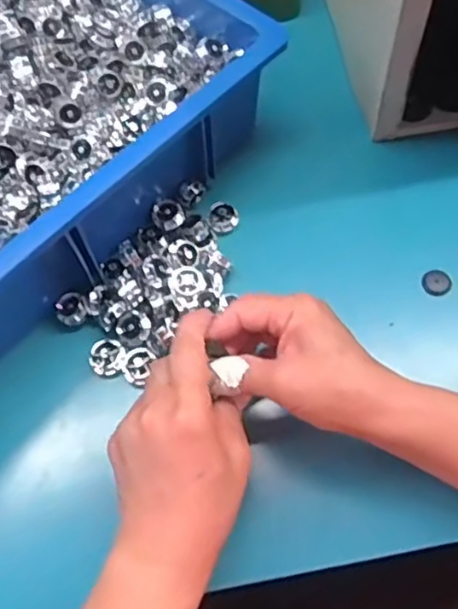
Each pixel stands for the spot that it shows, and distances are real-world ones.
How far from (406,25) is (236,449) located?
0.311m

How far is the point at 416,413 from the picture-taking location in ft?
1.193

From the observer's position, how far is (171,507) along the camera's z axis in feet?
1.159

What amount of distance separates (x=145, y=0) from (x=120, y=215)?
0.209m

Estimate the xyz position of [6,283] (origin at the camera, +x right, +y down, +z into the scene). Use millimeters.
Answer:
(-165, -19, 458)

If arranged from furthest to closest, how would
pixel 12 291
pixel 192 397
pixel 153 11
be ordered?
pixel 153 11, pixel 12 291, pixel 192 397

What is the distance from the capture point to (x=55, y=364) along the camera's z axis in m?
0.470

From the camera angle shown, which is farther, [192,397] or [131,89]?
[131,89]

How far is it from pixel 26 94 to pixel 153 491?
0.340 meters

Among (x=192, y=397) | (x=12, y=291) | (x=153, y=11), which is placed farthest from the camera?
(x=153, y=11)

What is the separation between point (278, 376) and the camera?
37.0 cm

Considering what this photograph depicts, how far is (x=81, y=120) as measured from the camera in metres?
0.498

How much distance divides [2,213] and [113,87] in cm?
14.8

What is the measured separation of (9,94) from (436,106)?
36.9 cm

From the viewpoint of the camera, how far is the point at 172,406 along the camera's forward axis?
353 millimetres

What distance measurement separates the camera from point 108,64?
1.715 feet

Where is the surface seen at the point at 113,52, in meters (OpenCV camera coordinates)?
(-0.104, -0.226, 0.524)

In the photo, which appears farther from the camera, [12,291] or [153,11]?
[153,11]

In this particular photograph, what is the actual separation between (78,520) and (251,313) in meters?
0.192

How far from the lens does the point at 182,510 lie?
35.4cm

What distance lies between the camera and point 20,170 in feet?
1.536

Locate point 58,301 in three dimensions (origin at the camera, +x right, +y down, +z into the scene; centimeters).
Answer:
(-13.0, -0.6, 47.3)
